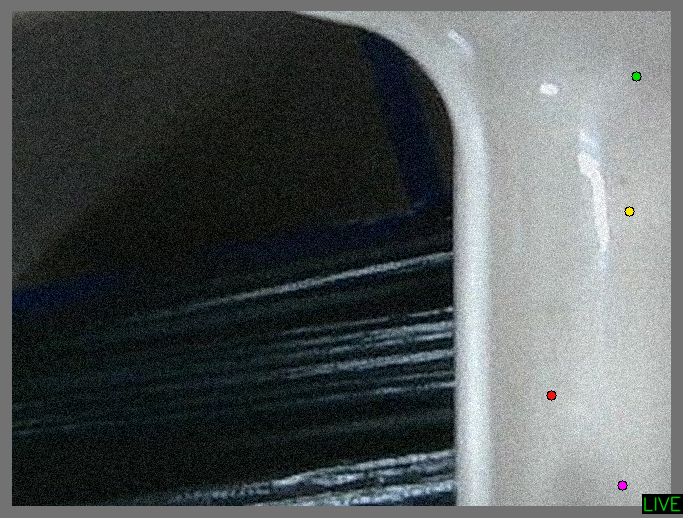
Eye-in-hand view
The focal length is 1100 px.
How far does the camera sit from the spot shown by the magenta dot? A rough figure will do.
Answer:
Approximately 131mm
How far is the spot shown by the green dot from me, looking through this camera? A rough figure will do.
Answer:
Approximately 131mm
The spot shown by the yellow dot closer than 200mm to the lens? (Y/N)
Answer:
Y
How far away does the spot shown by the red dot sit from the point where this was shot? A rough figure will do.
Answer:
Approximately 133mm
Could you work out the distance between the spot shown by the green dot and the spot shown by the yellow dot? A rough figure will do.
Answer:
Approximately 17mm
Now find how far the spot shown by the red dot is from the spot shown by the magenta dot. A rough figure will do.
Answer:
Approximately 14mm
